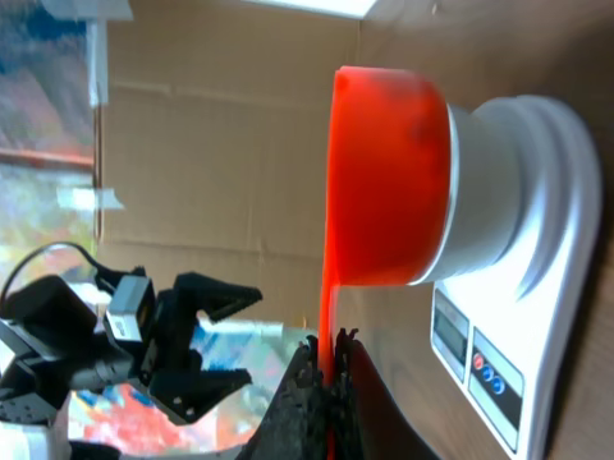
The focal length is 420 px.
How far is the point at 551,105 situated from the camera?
23.8 cm

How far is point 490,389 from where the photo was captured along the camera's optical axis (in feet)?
0.91

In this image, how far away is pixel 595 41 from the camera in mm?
233

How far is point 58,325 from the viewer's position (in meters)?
0.38

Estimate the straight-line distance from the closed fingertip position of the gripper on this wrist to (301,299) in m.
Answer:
1.06

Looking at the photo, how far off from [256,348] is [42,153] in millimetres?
741

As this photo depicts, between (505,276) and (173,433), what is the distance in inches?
49.34

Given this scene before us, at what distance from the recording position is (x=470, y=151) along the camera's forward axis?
213 mm

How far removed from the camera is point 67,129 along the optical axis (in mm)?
1018

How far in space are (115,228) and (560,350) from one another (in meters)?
1.05

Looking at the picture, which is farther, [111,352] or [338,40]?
[338,40]

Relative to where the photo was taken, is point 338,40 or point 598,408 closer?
point 598,408

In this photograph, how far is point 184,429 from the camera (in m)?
1.23

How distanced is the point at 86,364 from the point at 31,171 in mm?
833

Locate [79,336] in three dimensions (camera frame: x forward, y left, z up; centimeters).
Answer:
(39.7, 21.5, -10.1)

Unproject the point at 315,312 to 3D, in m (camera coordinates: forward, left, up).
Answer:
(1.163, -0.024, -0.230)

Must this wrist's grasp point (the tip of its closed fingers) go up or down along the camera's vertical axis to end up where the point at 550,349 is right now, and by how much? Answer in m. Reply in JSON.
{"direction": "down", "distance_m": 0.032}

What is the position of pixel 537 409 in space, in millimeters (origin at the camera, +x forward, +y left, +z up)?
(233, -132, -103)

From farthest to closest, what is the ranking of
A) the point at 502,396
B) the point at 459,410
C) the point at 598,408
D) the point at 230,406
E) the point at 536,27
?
the point at 230,406 → the point at 459,410 → the point at 536,27 → the point at 502,396 → the point at 598,408

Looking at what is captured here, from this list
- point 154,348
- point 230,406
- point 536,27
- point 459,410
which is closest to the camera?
point 536,27

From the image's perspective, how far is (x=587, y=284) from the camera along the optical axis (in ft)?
0.73

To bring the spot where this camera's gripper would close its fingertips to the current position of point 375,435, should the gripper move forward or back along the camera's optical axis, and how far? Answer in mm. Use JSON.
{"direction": "back", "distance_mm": 36}

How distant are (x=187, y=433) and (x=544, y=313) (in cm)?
124.6

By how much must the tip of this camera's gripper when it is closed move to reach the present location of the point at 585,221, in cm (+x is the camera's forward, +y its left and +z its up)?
(11.3, -14.1, 3.9)

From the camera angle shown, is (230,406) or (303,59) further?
(230,406)

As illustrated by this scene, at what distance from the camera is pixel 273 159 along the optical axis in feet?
3.41

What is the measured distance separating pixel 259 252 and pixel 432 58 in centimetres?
72.3
